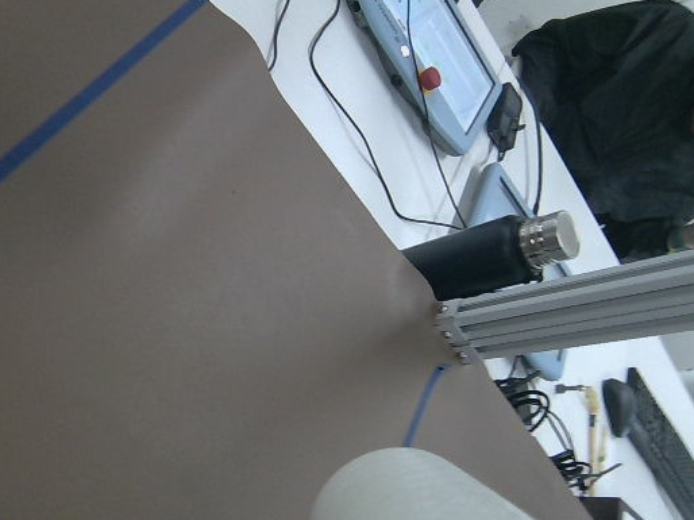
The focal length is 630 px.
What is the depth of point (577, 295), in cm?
52.3
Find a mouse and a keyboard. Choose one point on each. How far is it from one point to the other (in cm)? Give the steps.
Mouse: at (620, 403), depth ≈ 113.4 cm
Keyboard: at (654, 436), depth ≈ 124.5 cm
Difference in the image plane ≈ 15.4 cm
Depth difference = 124.5 - 113.4 = 11.1 cm
Total distance = √(difference in the image plane² + depth difference²) = √(15.4² + 11.1²) = 19.0 cm
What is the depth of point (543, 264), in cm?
60.9
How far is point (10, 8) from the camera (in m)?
0.386
